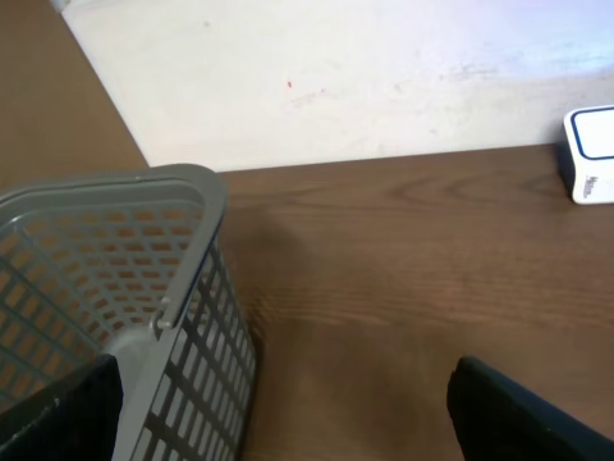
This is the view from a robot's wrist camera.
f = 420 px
The straight-line distance between the spot at pixel (548,164) and the scanner located at (608,154) is 4.2 inches.
Of the spot at pixel (548,164) and the scanner located at (608,154), the lower depth value goes to the scanner located at (608,154).
The camera depth at the spot at pixel (564,19) is 23.0 inches.
The z-distance from the camera to the spot at pixel (59,306) is 19.3 inches.
In terms of distance to the camera, between the spot at pixel (179,145) and the spot at pixel (372,201) the larger belongs to the spot at pixel (179,145).
When the spot at pixel (49,73) and the spot at pixel (95,87) are compared by camera distance, the farther is the spot at pixel (95,87).
